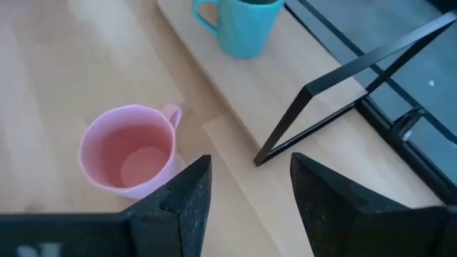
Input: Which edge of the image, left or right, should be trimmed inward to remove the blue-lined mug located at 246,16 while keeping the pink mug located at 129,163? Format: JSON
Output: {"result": "right"}
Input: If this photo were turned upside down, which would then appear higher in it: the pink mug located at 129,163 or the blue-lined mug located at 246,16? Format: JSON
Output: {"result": "the pink mug"}
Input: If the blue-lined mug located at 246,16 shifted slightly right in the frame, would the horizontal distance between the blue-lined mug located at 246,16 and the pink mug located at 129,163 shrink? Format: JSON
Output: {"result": "no"}
